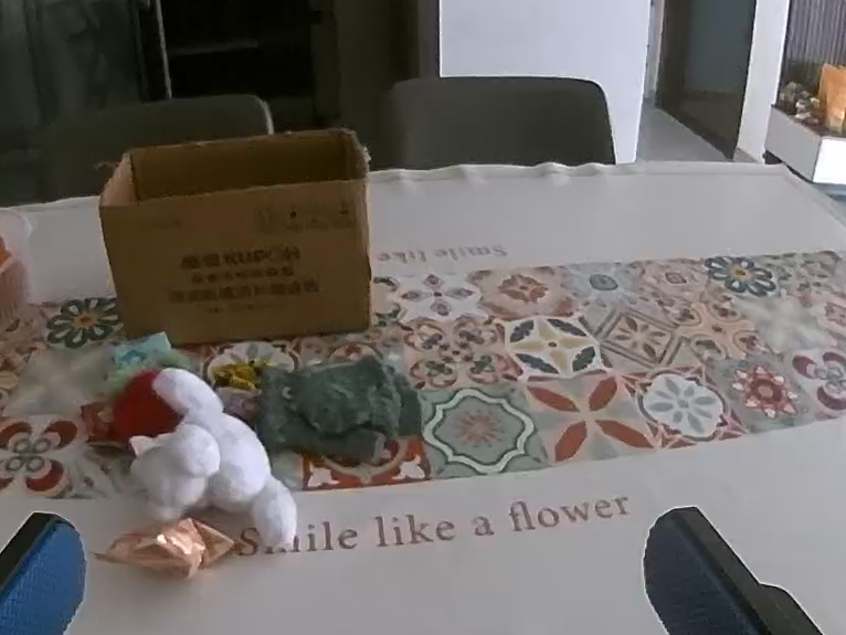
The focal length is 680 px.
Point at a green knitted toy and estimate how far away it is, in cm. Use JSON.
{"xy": [342, 411], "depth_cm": 50.5}
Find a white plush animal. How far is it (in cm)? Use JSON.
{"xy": [212, 455], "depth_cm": 42.6}
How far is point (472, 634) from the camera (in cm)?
37.7
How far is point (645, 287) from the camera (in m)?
0.689
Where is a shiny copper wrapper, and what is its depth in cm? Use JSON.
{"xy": [166, 543], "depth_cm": 38.7}
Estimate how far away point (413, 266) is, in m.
0.741
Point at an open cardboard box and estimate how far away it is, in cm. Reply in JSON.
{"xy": [243, 245], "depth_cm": 57.3}
